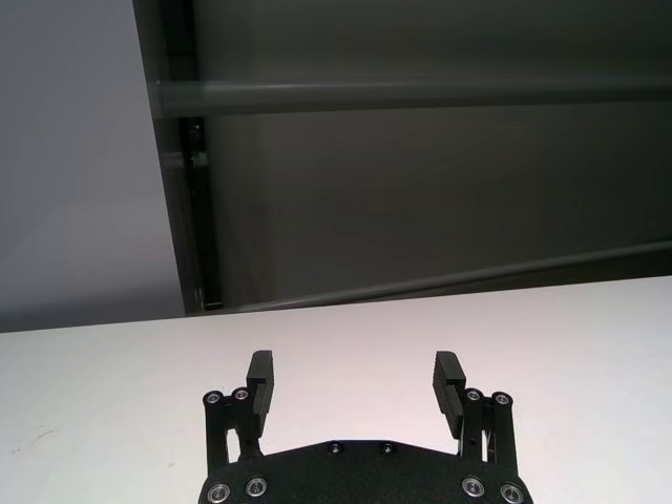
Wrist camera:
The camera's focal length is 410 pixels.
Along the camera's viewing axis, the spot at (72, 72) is 38.4 cm out.
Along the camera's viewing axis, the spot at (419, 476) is 10.1 cm out.
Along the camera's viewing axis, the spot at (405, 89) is 63.4 cm out.
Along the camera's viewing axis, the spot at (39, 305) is 45.7 cm out.
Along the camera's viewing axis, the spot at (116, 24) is 38.4 cm out.
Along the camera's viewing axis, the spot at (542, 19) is 87.8 cm out.
